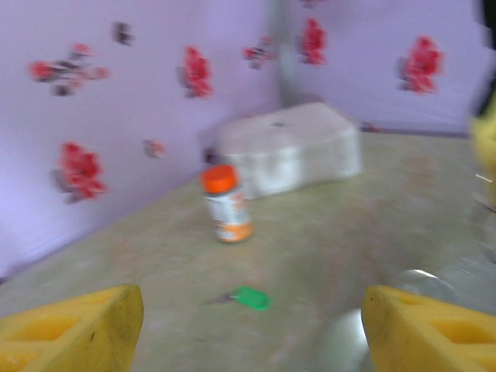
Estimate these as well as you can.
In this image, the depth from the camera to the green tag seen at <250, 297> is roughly 35 cm.
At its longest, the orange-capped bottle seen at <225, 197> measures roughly 12 cm.
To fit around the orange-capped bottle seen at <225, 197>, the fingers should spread 5 cm.
